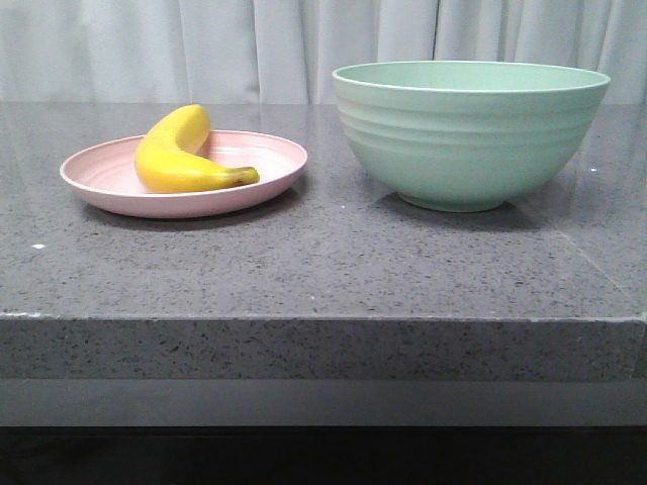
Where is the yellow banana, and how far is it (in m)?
(167, 160), 0.358 m
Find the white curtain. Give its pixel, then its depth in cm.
(54, 53), 80.6 cm
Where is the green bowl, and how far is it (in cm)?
(440, 135), 30.8 cm
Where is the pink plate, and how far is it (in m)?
(106, 177), 0.441 m
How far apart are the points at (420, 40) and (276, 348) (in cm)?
67.3
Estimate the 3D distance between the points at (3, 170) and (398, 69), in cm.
75.9
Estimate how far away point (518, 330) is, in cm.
25.2
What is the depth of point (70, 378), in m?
0.290
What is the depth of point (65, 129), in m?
0.854
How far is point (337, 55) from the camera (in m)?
0.803
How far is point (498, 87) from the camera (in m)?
0.456
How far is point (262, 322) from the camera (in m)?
0.251
